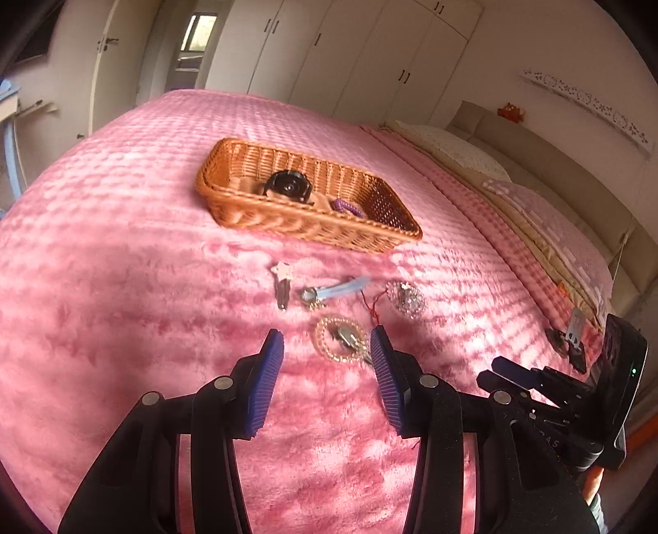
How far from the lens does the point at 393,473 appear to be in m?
0.142

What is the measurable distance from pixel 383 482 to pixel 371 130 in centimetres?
153.1

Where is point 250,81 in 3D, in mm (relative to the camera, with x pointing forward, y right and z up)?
(1495, -611, 1483)

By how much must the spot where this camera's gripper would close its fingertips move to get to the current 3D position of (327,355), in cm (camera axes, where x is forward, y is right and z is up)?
(7.6, -0.1, -3.6)

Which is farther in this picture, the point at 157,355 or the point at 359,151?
the point at 359,151

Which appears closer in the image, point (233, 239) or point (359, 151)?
point (233, 239)

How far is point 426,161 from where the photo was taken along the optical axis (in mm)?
1084

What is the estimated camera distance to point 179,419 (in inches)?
2.42

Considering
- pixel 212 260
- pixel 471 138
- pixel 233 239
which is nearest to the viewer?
pixel 212 260

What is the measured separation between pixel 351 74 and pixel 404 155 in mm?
1257

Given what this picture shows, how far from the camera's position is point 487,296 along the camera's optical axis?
40.6cm

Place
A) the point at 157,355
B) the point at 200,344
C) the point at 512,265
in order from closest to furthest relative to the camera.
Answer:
the point at 157,355 < the point at 200,344 < the point at 512,265

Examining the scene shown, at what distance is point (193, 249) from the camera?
0.231 metres

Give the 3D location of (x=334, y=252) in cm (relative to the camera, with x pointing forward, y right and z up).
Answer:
(31.8, 0.7, 2.4)

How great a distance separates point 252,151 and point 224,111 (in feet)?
1.730

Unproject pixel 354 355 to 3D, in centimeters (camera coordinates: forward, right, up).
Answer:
(21.7, 2.3, -7.4)

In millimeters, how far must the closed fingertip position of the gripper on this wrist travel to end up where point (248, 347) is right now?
86

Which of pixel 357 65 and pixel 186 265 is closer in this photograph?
pixel 186 265

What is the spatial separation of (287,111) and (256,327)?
1094mm

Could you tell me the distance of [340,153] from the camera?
26.74 inches

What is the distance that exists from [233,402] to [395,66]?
2.510 m

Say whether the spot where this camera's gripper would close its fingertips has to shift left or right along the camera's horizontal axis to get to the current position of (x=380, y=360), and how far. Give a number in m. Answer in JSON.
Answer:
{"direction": "right", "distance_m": 0.022}

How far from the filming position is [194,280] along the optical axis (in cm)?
20.7

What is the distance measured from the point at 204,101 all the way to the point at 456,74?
2348mm

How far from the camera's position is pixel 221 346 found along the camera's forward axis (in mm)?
176

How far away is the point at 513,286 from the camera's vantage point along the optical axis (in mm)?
514

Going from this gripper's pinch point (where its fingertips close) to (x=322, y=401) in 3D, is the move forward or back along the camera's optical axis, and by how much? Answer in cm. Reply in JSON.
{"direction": "forward", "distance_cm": 4.3}
